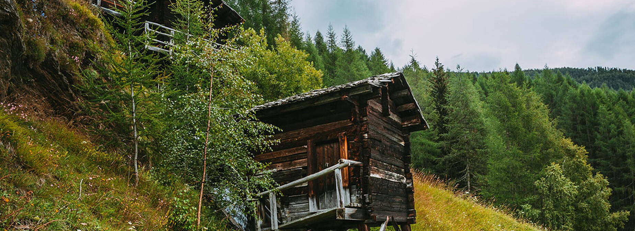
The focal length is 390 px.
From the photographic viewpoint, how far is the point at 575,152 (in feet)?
111

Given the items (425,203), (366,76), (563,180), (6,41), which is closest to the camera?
(6,41)

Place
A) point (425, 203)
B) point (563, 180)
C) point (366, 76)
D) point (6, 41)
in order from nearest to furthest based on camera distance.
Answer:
point (6, 41), point (425, 203), point (563, 180), point (366, 76)

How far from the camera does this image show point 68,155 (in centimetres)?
764

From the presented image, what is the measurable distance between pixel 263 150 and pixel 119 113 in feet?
10.7

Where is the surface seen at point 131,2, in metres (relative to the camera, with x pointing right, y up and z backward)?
(-3.95, 2.41, -8.34)

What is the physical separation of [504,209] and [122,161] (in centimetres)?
2074

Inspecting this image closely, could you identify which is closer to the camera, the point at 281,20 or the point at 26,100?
the point at 26,100

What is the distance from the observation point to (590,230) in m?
27.6

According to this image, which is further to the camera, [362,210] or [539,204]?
[539,204]

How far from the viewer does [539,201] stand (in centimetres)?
2696

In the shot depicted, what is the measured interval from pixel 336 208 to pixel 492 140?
79.4 ft

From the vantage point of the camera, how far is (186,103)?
8103 mm

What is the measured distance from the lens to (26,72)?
8825mm

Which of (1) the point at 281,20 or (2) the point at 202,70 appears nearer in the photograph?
(2) the point at 202,70

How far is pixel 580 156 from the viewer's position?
33.0m

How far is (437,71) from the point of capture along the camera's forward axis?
3432 cm

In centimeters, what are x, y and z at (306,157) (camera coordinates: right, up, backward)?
(-31, -116, -1092)

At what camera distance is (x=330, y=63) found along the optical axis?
42.3 meters

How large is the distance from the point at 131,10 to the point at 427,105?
31178 millimetres

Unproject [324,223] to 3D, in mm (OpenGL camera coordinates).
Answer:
(184, -2858, -10402)

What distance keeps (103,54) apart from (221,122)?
117 inches

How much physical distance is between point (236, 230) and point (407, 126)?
21.2 feet
